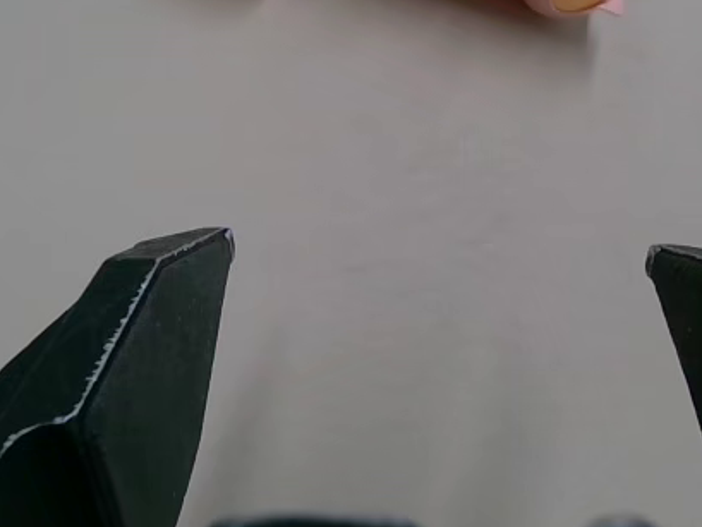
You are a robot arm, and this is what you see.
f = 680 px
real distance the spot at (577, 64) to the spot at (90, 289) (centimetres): 25.6
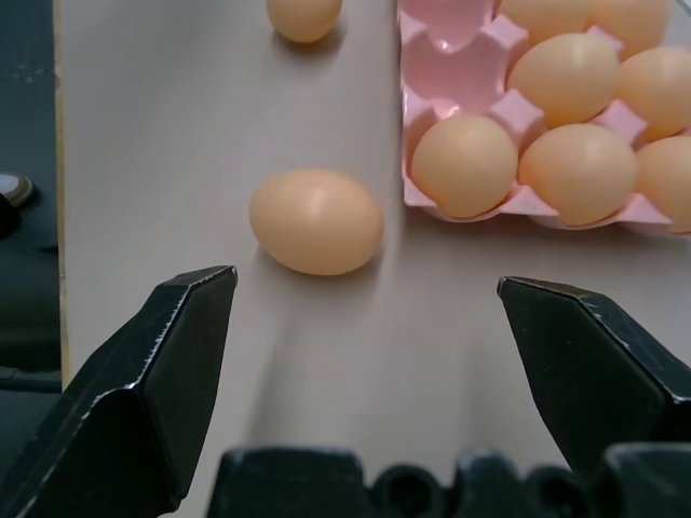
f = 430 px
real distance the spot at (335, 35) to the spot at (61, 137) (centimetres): 15.0
